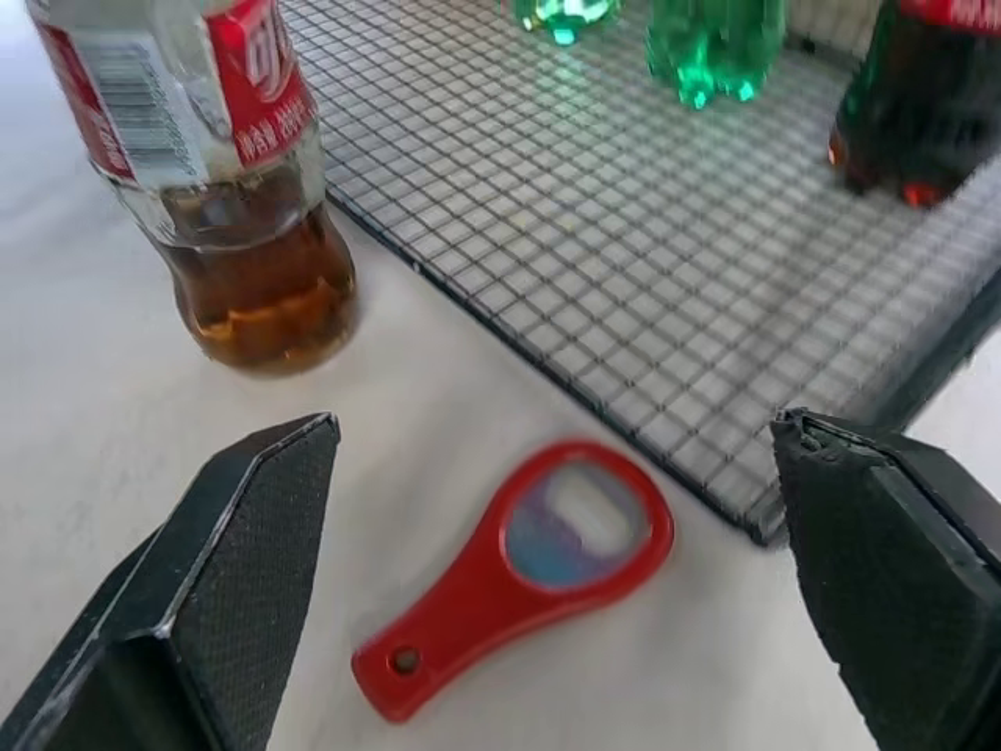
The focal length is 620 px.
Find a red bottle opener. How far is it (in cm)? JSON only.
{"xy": [543, 559], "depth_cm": 16.0}
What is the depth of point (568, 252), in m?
0.239
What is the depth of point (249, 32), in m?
0.136
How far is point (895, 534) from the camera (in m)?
0.068
